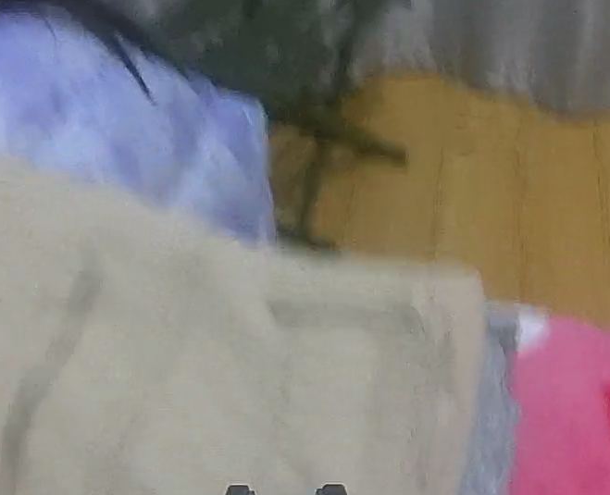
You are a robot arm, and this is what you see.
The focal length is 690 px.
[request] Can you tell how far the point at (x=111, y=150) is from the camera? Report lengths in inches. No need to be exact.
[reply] approx. 20 inches
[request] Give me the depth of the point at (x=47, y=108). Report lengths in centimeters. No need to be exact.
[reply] approx. 49 centimeters
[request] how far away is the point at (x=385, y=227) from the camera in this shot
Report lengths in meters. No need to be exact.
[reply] approx. 0.94 meters
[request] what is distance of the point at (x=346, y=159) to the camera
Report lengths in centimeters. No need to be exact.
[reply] approx. 102 centimeters
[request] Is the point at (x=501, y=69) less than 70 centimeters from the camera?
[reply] no
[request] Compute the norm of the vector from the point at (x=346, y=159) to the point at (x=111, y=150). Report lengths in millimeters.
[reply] approx. 560 millimeters
